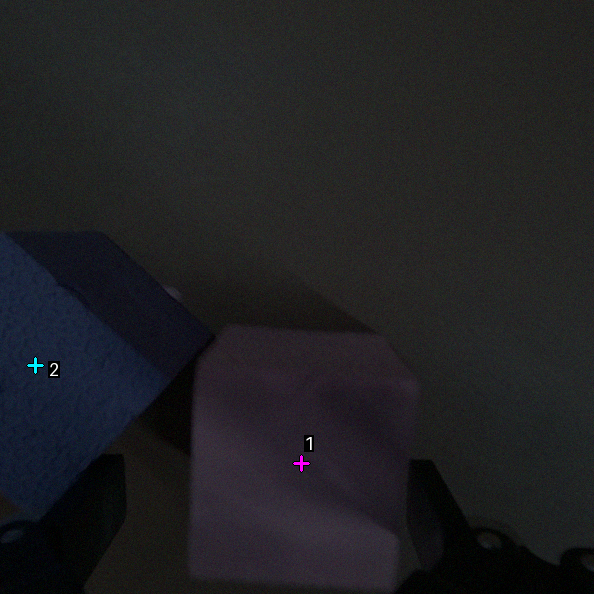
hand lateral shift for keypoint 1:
0.012 metres right
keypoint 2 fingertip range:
0.083 metres
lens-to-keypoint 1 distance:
0.131 metres
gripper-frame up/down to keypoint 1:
0.021 metres up
